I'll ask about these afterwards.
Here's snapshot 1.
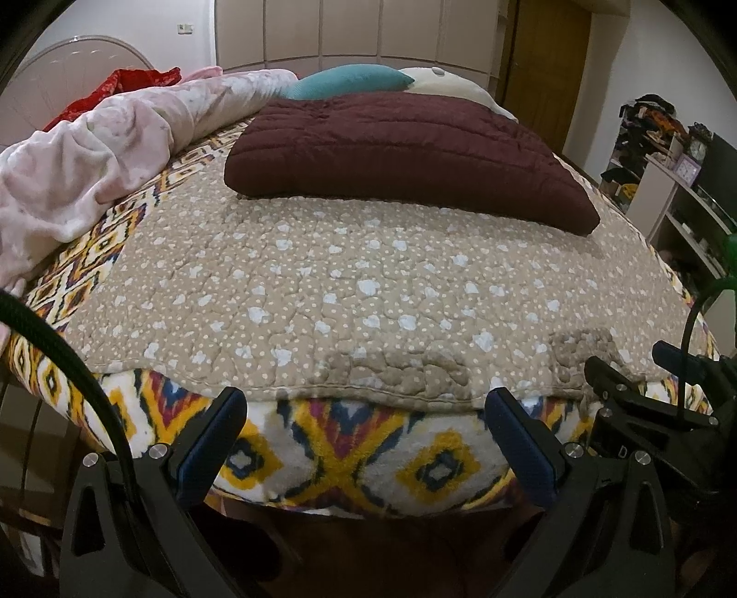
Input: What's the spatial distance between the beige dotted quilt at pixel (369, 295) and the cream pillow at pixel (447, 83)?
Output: 943 mm.
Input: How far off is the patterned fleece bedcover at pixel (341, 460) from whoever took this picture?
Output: 148 mm.
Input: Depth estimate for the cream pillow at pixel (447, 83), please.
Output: 715 mm.
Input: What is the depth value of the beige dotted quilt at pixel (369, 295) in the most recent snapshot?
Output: 224 mm.
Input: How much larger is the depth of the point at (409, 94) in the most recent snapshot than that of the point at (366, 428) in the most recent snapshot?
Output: 220 mm.
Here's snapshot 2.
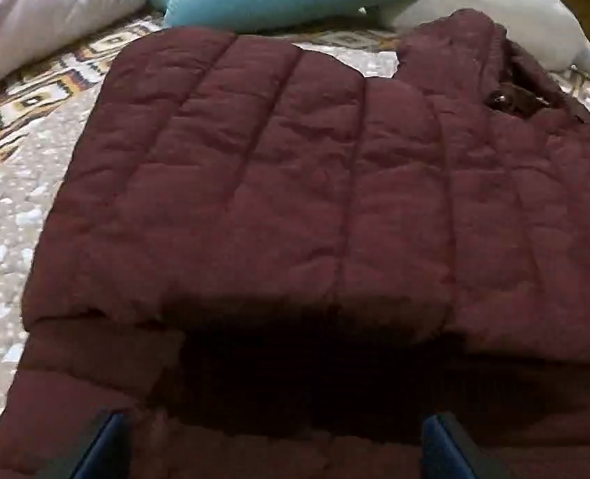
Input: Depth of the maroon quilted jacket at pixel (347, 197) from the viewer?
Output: 147 mm.
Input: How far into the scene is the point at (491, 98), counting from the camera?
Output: 298 mm.
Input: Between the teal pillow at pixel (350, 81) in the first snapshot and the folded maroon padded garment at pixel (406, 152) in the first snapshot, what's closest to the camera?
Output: The folded maroon padded garment.
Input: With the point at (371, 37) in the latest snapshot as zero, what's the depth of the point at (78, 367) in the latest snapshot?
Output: -502 mm.
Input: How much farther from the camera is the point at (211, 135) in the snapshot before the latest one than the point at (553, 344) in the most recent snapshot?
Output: 527 mm.
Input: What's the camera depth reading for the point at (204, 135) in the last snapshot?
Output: 157 mm.
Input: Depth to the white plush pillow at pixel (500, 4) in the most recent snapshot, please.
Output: 563 mm.
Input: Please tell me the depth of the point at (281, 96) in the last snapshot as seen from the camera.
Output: 181 mm.
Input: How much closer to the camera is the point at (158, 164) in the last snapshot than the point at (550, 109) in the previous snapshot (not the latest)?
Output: 1784 mm.
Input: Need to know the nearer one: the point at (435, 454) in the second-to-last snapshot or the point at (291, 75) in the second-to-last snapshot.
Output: The point at (435, 454) in the second-to-last snapshot.
